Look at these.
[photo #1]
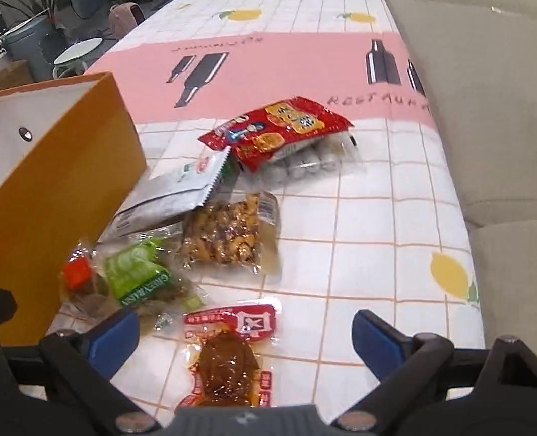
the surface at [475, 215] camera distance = 12 inches
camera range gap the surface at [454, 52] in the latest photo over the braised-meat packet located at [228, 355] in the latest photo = 11 inches
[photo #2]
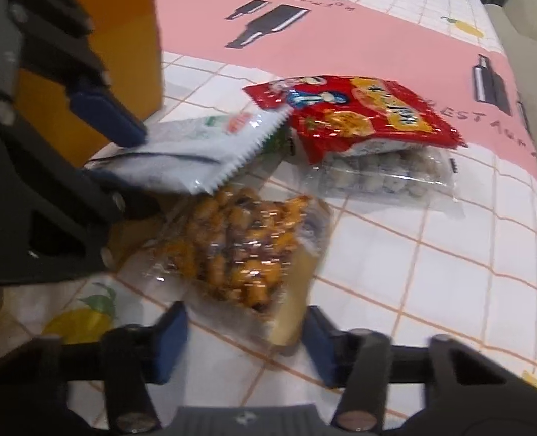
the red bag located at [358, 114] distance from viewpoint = 8 inches
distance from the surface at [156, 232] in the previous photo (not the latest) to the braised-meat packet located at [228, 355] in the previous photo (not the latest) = 4 inches
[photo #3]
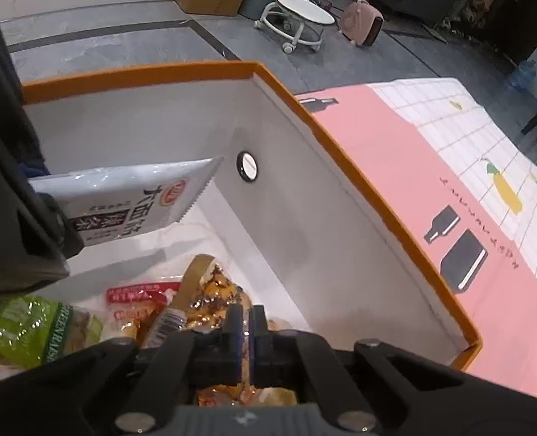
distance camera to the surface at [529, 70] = 139 inches
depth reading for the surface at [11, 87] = 5 inches
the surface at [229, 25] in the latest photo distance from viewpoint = 55 inches
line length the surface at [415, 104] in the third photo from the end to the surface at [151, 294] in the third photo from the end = 14 inches
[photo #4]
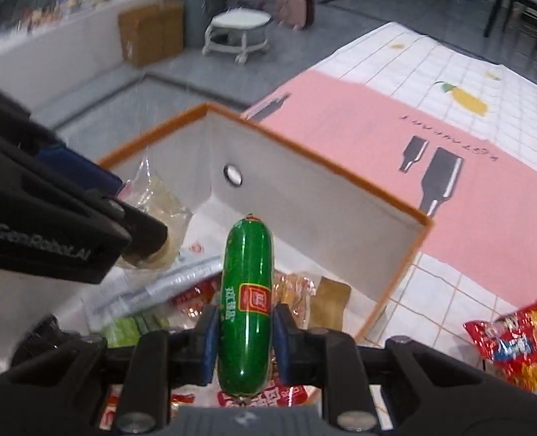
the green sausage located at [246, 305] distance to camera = 5 inches
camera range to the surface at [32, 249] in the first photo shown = 9 inches
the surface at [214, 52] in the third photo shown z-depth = 48 inches
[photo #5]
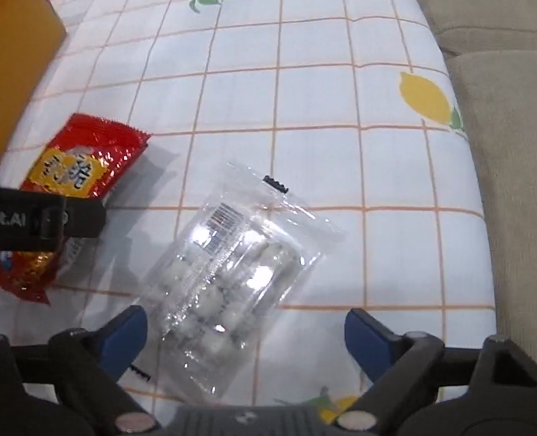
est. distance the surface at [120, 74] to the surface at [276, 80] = 4 inches
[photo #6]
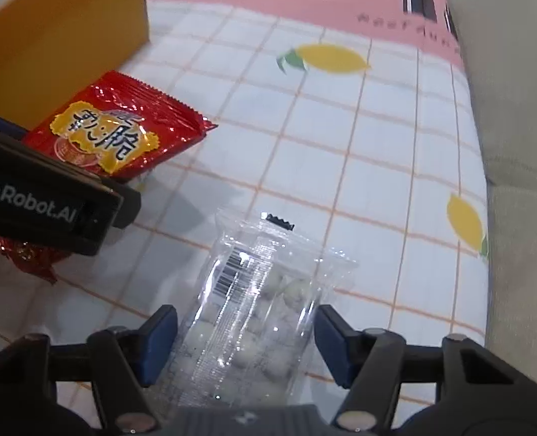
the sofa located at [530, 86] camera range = 13 inches
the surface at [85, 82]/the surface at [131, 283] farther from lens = The surface at [85, 82]
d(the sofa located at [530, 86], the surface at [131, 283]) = 17 inches
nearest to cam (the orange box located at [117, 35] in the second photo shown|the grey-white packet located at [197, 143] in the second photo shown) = The grey-white packet
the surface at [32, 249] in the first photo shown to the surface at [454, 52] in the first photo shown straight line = 25 inches
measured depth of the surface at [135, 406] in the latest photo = 2 inches
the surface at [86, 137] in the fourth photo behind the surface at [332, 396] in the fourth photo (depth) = 42 inches
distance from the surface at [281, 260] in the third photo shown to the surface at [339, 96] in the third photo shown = 12 inches
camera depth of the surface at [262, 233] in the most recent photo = 6 inches
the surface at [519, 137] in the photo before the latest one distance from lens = 7 inches
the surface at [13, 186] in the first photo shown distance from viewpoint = 9 inches
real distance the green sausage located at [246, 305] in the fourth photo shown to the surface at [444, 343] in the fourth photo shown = 10 inches
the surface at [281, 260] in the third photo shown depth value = 10 inches
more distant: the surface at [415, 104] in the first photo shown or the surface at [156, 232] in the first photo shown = The surface at [415, 104] in the first photo shown
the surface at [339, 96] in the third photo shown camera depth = 19 inches
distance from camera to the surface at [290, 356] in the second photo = 6 inches
